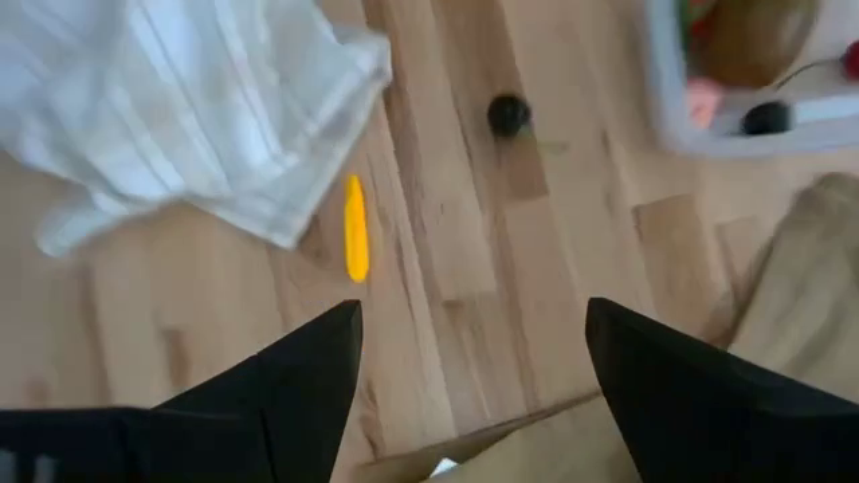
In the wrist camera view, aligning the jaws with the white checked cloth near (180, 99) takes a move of 6.2in left and 1.8in up.
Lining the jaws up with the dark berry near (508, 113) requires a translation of 1.2in right and 1.4in up.
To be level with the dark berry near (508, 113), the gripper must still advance 6.7in.
